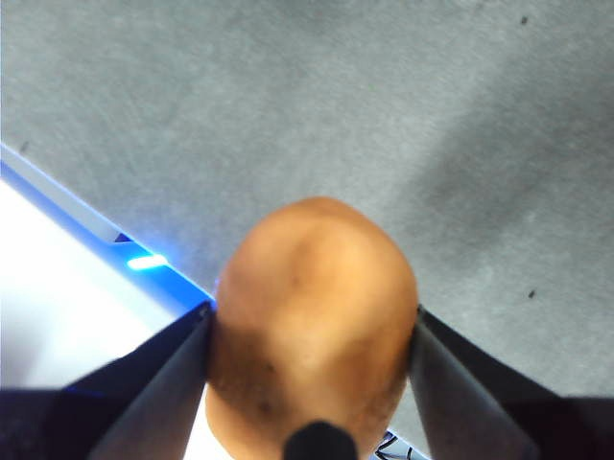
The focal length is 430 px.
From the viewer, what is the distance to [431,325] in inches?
4.50

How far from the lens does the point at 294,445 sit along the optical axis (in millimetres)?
75

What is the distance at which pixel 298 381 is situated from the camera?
0.094 m

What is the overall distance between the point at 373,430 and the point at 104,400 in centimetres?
6.5

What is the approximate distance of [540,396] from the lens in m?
0.081

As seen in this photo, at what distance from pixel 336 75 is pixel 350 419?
0.226m

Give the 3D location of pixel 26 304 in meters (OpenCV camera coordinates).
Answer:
(-0.211, 0.055, 0.317)

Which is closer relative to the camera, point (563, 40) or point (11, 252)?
point (563, 40)

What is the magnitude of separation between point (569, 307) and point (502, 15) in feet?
0.609

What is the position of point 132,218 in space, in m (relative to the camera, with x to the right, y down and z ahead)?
(-0.124, -0.007, 0.296)

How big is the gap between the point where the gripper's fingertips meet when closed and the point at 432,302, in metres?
0.171

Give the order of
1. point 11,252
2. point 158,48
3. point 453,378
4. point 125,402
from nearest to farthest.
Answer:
point 125,402, point 453,378, point 158,48, point 11,252

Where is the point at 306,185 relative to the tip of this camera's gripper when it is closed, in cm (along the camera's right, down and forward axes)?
(-0.5, -5.4, 15.0)

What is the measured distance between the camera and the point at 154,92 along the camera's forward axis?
0.286m

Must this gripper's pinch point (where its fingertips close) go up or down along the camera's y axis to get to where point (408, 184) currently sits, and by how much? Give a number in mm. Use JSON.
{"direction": "up", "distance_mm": 54}

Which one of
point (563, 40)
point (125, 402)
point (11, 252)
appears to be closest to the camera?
point (125, 402)

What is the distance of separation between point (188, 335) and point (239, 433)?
27 mm

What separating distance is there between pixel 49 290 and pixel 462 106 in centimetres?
31.1

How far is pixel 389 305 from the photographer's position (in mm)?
105

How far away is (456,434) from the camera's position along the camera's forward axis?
0.097 m

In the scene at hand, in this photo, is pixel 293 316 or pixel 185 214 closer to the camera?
pixel 293 316

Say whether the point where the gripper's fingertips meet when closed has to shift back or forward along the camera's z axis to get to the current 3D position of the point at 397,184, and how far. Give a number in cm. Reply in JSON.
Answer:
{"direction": "forward", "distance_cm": 14.4}

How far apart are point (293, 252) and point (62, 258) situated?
270mm

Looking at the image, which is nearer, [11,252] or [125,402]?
[125,402]

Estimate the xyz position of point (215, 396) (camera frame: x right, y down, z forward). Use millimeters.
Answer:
(-26, 44, 113)

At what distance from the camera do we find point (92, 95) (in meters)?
0.289

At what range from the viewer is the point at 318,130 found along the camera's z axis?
10.99 inches
